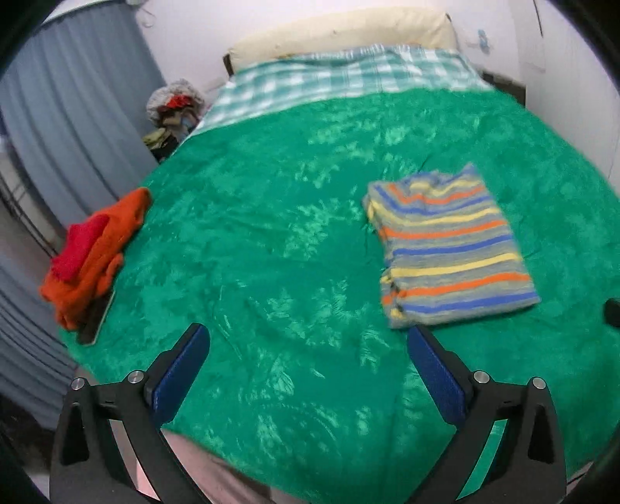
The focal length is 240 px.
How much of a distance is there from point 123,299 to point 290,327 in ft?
1.42

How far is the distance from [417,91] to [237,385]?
1.17 metres

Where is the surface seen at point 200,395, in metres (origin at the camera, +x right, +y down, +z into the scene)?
(-0.133, 0.172, 0.241)

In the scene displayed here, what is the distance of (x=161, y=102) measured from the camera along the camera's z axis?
1538 millimetres

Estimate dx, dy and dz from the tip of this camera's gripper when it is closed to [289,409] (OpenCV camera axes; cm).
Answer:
(-1.8, 12.4, 8.3)

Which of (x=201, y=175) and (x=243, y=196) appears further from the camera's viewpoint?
(x=201, y=175)

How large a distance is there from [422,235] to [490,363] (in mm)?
181

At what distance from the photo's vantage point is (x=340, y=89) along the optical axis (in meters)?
1.01

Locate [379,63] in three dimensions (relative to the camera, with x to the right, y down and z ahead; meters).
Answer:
(0.425, -1.135, 1.006)

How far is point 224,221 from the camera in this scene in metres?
0.47

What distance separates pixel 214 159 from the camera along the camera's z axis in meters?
0.78

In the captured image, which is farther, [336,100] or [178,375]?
[336,100]

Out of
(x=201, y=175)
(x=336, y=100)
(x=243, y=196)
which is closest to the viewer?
(x=243, y=196)

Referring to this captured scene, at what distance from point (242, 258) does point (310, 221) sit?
127 millimetres

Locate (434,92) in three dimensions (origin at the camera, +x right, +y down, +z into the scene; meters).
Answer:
(0.541, -0.701, 0.730)

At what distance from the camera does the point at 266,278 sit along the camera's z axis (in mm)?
344

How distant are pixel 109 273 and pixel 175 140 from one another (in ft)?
6.15

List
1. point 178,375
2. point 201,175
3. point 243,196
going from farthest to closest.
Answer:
point 201,175 → point 243,196 → point 178,375

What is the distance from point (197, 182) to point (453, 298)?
0.74 m

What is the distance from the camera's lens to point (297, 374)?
0.24 m

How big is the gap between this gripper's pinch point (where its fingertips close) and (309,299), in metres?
0.17

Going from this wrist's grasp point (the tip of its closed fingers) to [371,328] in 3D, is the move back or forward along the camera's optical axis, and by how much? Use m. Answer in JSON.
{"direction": "forward", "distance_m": 0.121}

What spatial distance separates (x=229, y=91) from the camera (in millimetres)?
1355

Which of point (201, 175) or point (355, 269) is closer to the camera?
point (355, 269)

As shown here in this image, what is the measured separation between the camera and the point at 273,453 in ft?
0.60

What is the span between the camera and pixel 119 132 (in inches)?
49.36

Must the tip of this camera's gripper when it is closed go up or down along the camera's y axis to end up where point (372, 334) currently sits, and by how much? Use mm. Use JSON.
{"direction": "down", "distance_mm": 49}
